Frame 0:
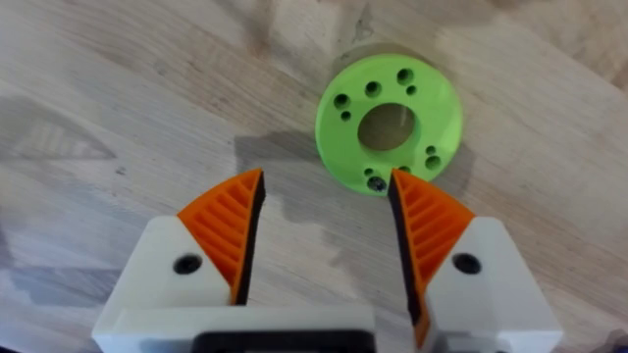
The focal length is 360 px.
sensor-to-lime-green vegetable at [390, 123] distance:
237 mm
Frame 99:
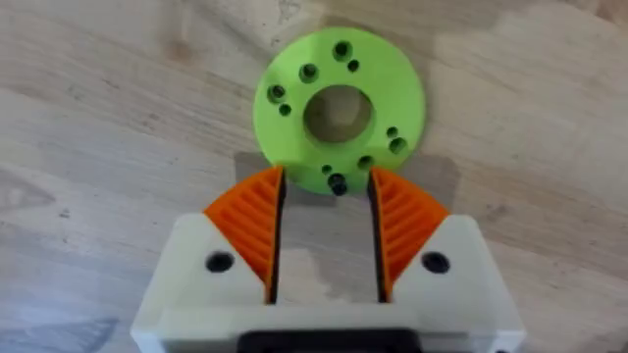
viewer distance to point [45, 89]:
201 mm
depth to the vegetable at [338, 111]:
206 mm
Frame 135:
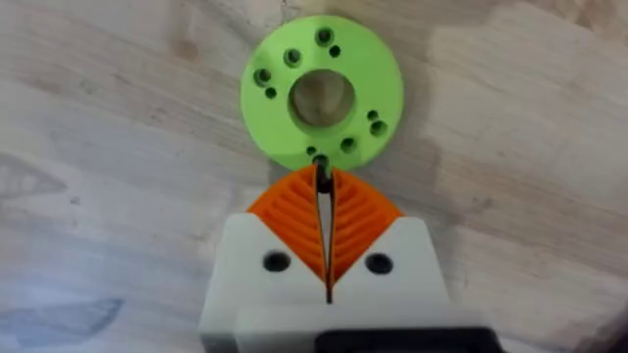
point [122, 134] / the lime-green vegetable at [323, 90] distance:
130 mm
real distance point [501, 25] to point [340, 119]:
104 mm
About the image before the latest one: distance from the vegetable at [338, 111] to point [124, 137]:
127 mm
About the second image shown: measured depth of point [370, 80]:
181 mm
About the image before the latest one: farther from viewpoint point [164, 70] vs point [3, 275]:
Point [3, 275]
